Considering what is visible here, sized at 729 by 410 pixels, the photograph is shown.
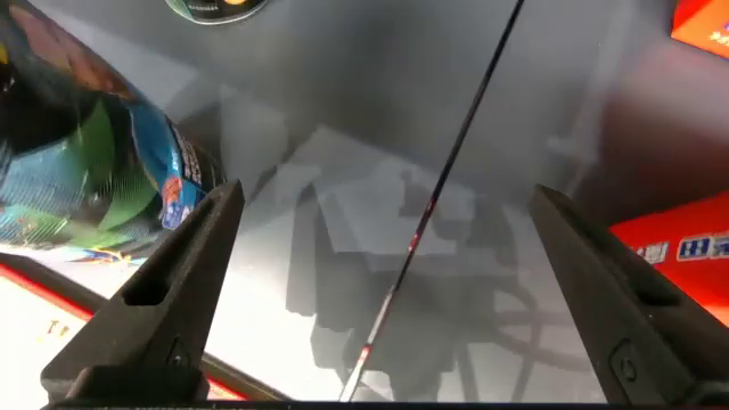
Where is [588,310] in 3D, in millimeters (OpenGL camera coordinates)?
(56, -26, -91)

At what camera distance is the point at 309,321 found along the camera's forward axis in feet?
0.60

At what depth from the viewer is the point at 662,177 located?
186 millimetres

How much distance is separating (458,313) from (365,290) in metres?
0.05

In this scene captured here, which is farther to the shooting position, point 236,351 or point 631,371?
point 236,351

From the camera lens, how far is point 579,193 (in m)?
0.18

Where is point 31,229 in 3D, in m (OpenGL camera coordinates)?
(-0.081, -0.006, -0.091)

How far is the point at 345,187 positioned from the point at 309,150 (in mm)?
28

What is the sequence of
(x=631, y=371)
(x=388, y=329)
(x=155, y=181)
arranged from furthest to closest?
(x=388, y=329)
(x=155, y=181)
(x=631, y=371)

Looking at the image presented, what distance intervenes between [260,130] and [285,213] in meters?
0.05

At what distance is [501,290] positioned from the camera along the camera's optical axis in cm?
18.2

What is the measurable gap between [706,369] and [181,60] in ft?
0.82

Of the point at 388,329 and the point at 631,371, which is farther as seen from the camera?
the point at 388,329

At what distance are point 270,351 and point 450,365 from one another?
0.09 m

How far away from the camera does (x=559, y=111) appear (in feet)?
0.64

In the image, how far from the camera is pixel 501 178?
0.19 m

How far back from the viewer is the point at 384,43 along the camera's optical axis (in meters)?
0.21

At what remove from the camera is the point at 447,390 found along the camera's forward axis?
6.87 inches

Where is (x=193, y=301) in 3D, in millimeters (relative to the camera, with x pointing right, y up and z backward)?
(-38, -22, -85)

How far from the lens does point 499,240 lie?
185mm

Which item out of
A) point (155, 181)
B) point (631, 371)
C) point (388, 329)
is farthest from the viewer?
point (388, 329)

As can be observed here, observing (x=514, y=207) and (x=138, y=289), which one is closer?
(x=138, y=289)

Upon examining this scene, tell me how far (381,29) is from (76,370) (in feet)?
0.68
